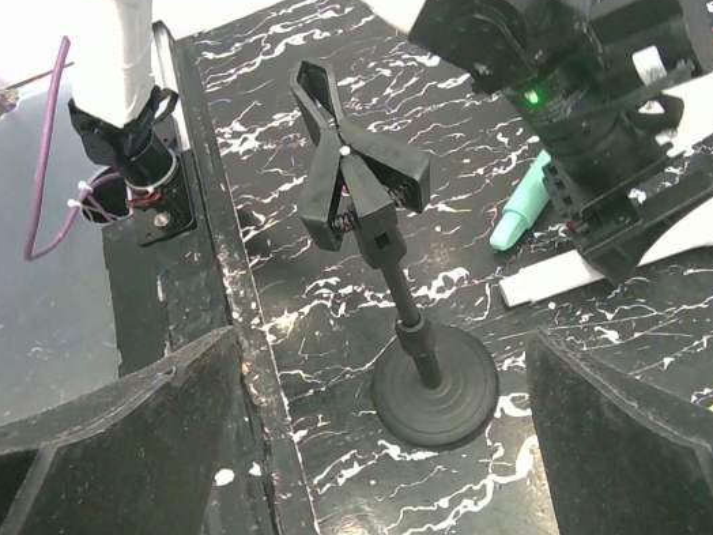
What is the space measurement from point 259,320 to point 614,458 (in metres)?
0.473

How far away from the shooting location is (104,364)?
0.553 metres

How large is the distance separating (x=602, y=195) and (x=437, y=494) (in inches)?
10.32

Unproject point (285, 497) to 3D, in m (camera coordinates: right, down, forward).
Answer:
(-0.060, 0.193, 0.449)

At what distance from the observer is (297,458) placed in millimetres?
463

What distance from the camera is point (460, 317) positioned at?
48.6 centimetres

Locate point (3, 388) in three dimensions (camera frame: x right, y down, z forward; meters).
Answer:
(-0.366, 0.126, 0.568)

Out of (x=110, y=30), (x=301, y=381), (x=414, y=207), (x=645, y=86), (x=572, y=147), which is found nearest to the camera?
(x=414, y=207)

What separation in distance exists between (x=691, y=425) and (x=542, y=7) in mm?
281

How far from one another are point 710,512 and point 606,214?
0.357m

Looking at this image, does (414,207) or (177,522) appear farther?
(414,207)

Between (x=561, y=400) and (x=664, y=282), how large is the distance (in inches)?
16.16

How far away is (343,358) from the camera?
1.620 ft

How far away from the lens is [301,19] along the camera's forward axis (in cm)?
76.1

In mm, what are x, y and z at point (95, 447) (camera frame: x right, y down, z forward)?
(-38, 26, 78)

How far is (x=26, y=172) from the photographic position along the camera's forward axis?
734 mm

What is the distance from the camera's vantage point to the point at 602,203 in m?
0.379

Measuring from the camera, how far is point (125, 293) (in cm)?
59.1

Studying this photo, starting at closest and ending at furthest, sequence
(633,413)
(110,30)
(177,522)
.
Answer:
1. (633,413)
2. (177,522)
3. (110,30)

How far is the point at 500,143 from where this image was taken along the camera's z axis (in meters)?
0.573

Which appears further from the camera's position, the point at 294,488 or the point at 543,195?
the point at 543,195

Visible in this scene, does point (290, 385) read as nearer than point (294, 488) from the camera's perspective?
No

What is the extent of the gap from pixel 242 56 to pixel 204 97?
83mm
